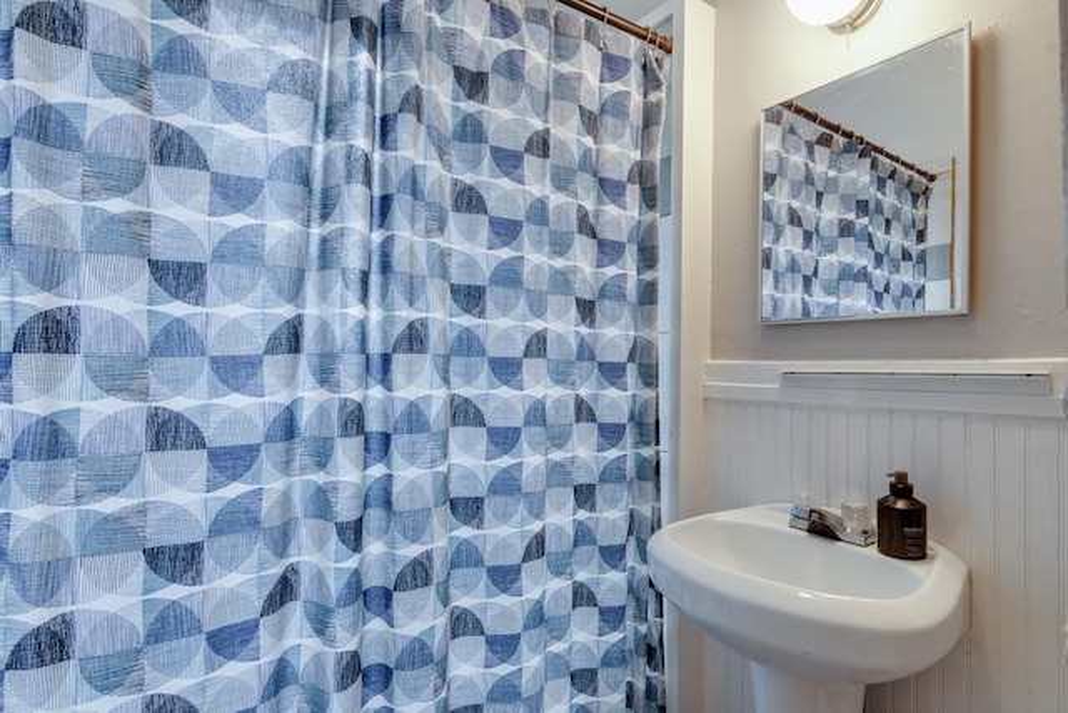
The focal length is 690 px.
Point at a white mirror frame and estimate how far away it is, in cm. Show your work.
Location: (908, 141)
Endpoints: (878, 318), (921, 44)
Size in pixels = sqrt((921 - 878)^2 + (318 - 44)^2) = 277 px
Actual size ≈ 56.2 cm
Depth = focal length * actual size / size in pixels = 690 * 56.2 / 277 = 140.0 cm
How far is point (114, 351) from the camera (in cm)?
120.7
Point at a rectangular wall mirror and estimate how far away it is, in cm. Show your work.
Location: (870, 192)
Endpoints: (823, 319), (926, 42)
Size in pixels = sqrt((926 - 823)^2 + (319 - 42)^2) = 296 px
Actual size ≈ 64.7 cm
Depth = focal length * actual size / size in pixels = 690 * 64.7 / 296 = 150.8 cm
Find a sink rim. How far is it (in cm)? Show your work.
Location: (813, 610)
Endpoints: (653, 576), (960, 633)
Size in pixels = sqrt((960 - 653)^2 + (633 - 576)^2) = 312 px
Actual size ≈ 50.8 cm
Depth = focal length * actual size / size in pixels = 690 * 50.8 / 312 = 112.3 cm
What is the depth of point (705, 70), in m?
1.822
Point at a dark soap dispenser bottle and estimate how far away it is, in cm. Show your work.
Location: (901, 521)
Endpoints: (896, 471), (906, 558)
Size in pixels = sqrt((906 - 896)^2 + (558 - 471)^2) = 88 px
Actual size ≈ 16.7 cm
Depth = focal length * actual size / size in pixels = 690 * 16.7 / 88 = 130.9 cm
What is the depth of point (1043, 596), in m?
1.238
